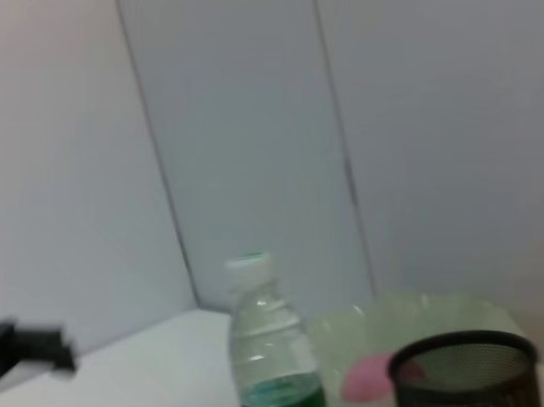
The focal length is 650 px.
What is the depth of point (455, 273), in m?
0.597
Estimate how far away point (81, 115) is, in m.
0.910
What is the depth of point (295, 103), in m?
0.694
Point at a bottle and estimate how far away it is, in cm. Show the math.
Pixel: (275, 375)
Endpoints: (238, 392), (318, 372)
Apparent size = √((318 − 238)² + (392 − 372)²) = 82 px
True size ≈ 5.6 cm
Depth = focal length × true size ÷ apparent size = 650 × 5.6 ÷ 82 = 44.4 cm
